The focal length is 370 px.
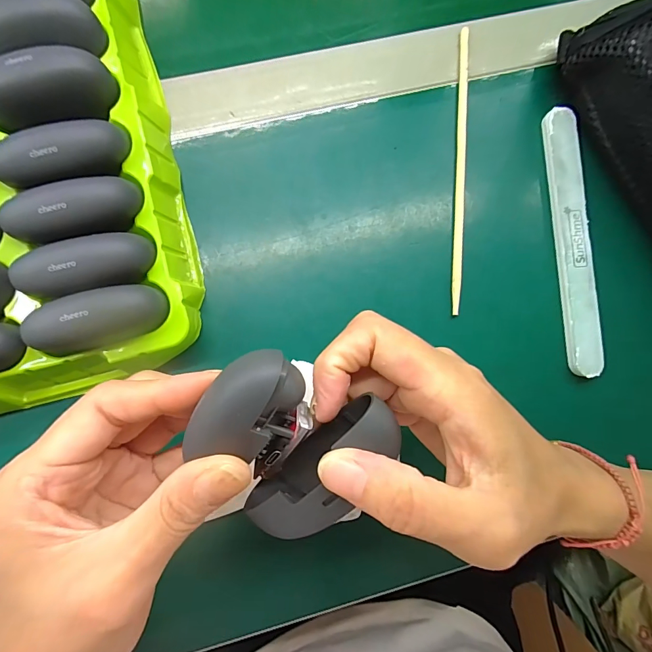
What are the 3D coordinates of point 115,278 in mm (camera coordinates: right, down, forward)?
(-107, -24, 188)

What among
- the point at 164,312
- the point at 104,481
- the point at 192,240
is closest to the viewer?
the point at 104,481

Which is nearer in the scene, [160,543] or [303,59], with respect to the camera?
[160,543]

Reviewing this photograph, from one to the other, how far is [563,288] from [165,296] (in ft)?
0.795

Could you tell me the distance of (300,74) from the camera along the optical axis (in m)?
0.239

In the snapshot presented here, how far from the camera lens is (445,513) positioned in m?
0.118

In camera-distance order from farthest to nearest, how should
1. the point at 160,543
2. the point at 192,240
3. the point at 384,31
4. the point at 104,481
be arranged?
the point at 384,31, the point at 192,240, the point at 104,481, the point at 160,543

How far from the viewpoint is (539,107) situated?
0.824 ft

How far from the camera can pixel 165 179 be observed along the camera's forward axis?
21.2cm

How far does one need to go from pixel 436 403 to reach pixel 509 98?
23.3cm

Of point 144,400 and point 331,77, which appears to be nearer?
point 144,400

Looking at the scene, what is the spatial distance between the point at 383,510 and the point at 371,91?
0.249 metres

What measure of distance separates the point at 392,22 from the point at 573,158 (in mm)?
151

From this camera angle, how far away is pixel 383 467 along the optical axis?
0.403 ft

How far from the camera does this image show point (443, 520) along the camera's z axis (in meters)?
0.117

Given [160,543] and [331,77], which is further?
[331,77]

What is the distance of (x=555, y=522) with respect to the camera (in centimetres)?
14.4

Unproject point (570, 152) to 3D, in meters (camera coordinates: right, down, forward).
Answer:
(0.160, -0.114, 0.242)

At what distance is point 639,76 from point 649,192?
6.6 cm

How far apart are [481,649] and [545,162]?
0.416m

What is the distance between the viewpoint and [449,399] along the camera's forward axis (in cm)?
13.0

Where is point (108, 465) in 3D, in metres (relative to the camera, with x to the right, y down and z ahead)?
(-0.089, 0.057, 0.151)

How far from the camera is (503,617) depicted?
762 mm
